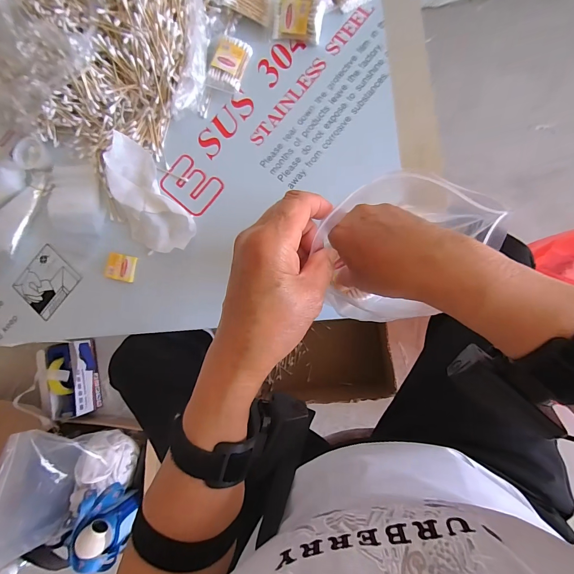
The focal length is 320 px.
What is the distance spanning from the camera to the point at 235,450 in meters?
0.218

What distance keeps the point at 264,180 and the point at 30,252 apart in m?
0.403

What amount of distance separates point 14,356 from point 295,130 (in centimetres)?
117.7

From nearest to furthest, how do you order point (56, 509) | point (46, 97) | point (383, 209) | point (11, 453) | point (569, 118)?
point (383, 209) < point (46, 97) < point (11, 453) < point (56, 509) < point (569, 118)

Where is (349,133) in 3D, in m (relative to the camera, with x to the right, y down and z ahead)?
(0.095, -0.232, 0.481)

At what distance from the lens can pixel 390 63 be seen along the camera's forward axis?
48.0 centimetres

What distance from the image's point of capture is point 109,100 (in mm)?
489

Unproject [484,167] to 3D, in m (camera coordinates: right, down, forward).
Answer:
(0.553, -0.333, 0.888)

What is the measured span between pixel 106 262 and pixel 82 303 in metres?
0.077

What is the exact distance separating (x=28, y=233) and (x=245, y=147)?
384 mm

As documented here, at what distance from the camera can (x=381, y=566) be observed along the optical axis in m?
0.165

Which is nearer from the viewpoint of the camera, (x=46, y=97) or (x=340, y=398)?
(x=46, y=97)

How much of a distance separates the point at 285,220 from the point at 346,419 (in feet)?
2.553

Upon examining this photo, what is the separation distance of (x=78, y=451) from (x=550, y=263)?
50.36 inches

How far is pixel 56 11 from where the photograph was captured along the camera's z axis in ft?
1.432

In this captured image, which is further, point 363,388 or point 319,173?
point 363,388

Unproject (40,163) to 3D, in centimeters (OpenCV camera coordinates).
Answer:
(-40.7, -20.4, 52.5)

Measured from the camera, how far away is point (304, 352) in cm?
89.2

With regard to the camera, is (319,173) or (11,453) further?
(11,453)

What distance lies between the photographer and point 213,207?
495 millimetres

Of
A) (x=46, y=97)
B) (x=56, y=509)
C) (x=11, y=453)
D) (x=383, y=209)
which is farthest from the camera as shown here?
(x=56, y=509)

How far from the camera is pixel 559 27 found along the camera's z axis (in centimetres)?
88.5

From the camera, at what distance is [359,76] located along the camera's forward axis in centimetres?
48.6
